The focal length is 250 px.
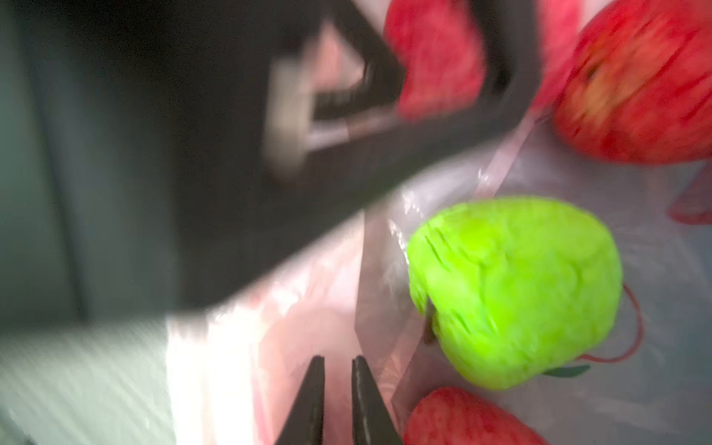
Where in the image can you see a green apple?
(512, 293)

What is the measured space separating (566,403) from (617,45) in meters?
0.14

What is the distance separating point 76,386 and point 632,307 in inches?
12.64

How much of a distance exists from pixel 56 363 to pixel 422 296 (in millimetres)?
245

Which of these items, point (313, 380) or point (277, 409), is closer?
point (313, 380)

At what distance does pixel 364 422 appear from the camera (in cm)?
6.3

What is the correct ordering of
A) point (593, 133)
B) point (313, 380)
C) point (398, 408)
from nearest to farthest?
point (313, 380), point (593, 133), point (398, 408)

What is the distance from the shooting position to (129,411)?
15.8cm

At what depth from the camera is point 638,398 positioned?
11.3 cm

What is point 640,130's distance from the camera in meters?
0.09

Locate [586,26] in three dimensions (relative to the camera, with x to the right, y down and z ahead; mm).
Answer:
(94, -72, 97)

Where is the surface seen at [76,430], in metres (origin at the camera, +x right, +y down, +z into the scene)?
(-0.180, 0.128, 0.165)

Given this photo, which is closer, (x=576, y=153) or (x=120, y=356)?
(x=576, y=153)

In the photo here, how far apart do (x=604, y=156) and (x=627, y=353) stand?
0.09 meters

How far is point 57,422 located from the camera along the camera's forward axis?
0.17 metres

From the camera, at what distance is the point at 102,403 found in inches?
6.37

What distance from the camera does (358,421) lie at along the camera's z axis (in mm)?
69

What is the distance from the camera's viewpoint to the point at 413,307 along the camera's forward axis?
14.0cm
